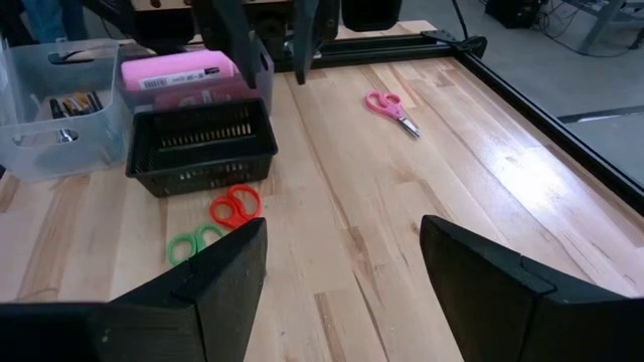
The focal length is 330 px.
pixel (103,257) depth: 31.7 cm
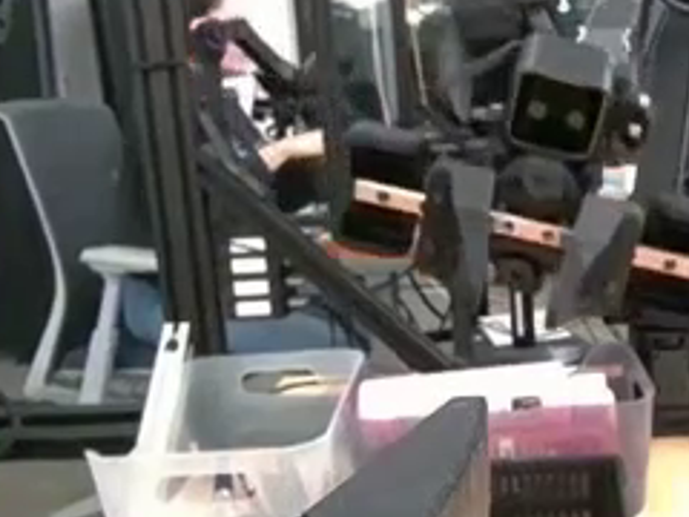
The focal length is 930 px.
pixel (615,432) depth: 55.7 cm
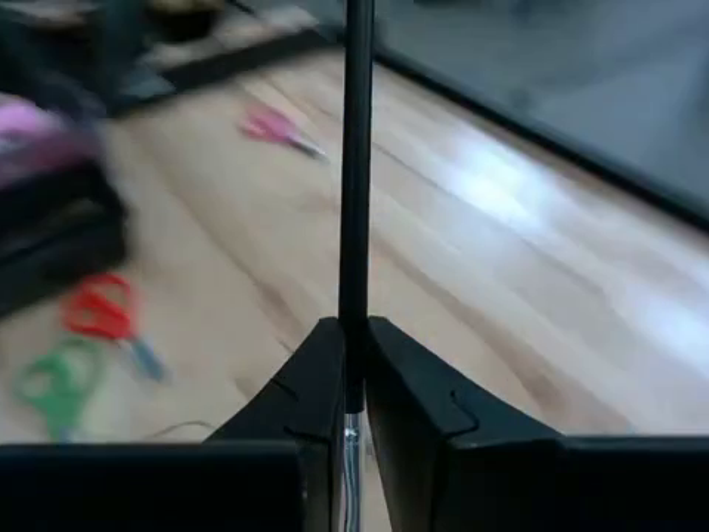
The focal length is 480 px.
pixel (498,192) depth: 48.1 cm
